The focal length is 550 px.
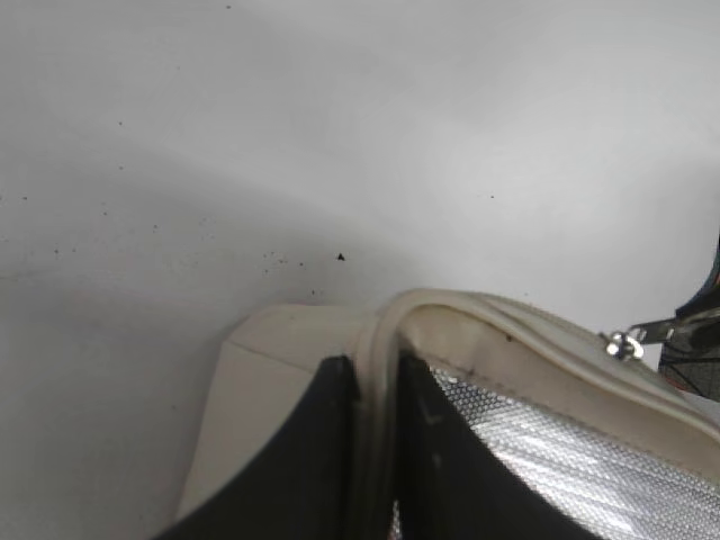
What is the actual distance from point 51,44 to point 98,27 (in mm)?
20

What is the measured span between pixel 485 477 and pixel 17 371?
0.207 m

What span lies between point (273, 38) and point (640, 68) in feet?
0.727

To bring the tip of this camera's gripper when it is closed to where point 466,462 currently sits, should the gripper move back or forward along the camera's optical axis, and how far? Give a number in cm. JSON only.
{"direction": "back", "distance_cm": 4.1}

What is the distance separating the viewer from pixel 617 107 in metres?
0.327

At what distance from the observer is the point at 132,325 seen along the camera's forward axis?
23.1 cm

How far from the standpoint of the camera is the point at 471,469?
77 mm

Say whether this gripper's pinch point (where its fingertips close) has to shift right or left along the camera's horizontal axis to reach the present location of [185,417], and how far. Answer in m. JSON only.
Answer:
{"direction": "left", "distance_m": 0.076}

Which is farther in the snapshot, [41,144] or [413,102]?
[413,102]

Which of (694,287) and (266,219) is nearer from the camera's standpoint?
(266,219)

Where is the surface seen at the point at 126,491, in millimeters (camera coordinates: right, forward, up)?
(-94, 224, -96)

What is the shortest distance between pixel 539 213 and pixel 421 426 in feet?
0.770

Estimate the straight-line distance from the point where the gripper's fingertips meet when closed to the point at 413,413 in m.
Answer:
0.028

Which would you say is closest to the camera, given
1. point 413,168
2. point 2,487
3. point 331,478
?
point 331,478

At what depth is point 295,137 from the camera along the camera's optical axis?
26.1 centimetres

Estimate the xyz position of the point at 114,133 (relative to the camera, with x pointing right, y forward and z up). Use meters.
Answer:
(-0.104, 0.237, 0.050)

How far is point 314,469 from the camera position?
7.7cm

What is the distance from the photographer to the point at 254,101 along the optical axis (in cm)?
25.7

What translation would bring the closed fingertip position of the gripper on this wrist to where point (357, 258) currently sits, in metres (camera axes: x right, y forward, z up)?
(-0.004, 0.145, 0.032)

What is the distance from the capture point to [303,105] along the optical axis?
0.264 m

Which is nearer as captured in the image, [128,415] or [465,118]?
[128,415]

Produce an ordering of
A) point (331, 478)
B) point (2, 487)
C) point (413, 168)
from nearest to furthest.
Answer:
point (331, 478) → point (2, 487) → point (413, 168)

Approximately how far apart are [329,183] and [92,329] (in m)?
0.119

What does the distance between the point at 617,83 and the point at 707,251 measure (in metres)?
0.116

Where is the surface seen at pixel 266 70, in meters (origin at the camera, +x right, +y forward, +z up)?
(-0.044, 0.260, 0.085)

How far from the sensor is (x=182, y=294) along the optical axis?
238mm

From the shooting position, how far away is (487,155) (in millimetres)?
294
